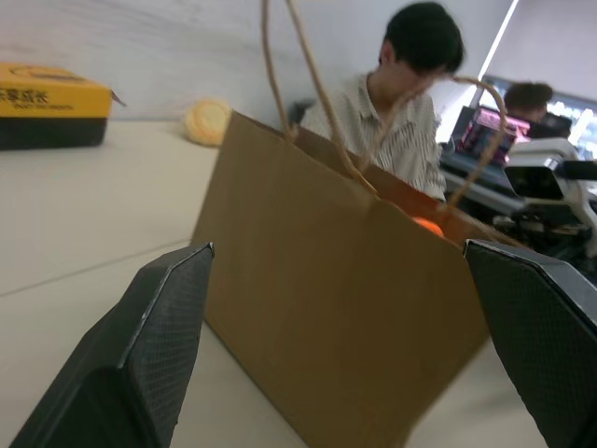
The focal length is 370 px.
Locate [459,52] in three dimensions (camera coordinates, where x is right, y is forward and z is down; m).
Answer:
(0.405, 0.898, -0.427)

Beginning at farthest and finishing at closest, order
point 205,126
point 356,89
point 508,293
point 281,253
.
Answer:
point 356,89 → point 205,126 → point 281,253 → point 508,293

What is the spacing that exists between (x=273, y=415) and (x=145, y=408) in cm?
20.6

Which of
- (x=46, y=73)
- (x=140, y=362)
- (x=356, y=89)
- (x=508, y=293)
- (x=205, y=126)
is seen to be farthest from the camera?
(x=356, y=89)

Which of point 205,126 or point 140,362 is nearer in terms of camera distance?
point 140,362

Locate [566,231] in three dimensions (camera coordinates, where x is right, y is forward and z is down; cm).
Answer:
(22.1, 29.5, 0.4)

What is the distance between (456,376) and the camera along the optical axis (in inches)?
6.47

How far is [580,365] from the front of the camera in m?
0.061

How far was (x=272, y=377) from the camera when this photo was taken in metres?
0.242

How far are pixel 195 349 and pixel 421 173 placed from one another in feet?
3.748

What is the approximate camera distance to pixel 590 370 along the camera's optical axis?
0.059 metres

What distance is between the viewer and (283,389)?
0.237m

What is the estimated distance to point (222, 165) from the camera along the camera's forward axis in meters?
0.259

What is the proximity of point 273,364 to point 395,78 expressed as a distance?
896mm

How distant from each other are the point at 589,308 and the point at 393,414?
0.499 ft

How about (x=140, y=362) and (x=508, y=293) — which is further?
(x=508, y=293)

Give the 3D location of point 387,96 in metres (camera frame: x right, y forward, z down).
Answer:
(0.250, 0.993, -0.350)

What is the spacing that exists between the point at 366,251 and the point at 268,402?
13.4cm

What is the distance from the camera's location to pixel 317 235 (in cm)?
20.7

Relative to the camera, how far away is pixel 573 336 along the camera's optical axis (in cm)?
6.2

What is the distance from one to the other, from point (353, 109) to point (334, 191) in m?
0.892

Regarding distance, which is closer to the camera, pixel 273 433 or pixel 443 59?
pixel 273 433

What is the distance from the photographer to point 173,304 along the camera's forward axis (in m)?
0.072
